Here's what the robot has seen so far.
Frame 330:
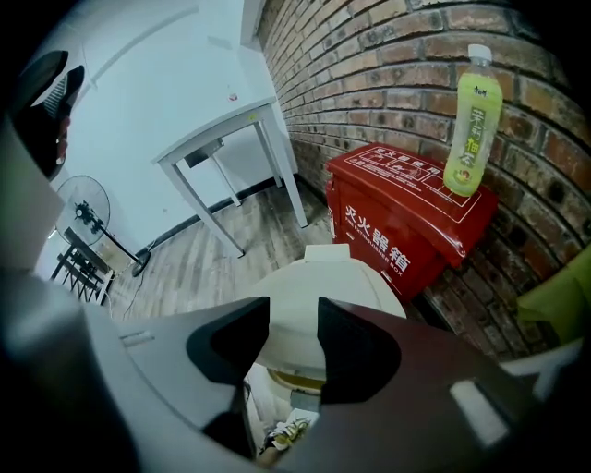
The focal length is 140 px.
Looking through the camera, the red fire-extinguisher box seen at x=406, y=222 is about seven inches away.
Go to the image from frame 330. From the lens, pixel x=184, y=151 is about seventeen inches away.
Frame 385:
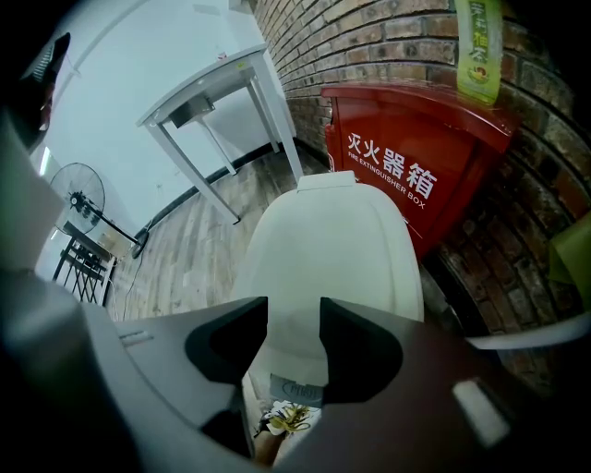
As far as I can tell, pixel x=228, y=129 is forty-two inches from the camera.
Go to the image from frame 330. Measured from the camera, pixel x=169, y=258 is forty-four inches away.
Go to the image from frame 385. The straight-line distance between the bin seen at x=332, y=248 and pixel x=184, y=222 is fifty-seven inches.
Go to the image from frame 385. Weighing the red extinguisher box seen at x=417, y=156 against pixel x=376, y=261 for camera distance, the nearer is pixel x=376, y=261.
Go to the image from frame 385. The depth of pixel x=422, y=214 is seven inches.
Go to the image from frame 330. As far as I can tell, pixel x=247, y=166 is fifty-two inches from the camera.
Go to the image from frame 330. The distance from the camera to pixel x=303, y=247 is thirty-three inches.
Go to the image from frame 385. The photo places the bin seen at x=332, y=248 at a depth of six inches.
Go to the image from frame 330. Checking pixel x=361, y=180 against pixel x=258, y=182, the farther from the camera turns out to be pixel x=258, y=182.
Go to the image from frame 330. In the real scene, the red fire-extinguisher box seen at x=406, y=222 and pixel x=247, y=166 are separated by fifty-eight inches, point to point.
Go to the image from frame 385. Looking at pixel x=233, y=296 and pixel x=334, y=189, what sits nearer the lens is pixel x=233, y=296.
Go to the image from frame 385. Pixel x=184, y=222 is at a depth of forty-three inches.
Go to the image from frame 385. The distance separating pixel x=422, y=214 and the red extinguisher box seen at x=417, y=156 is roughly four inches.
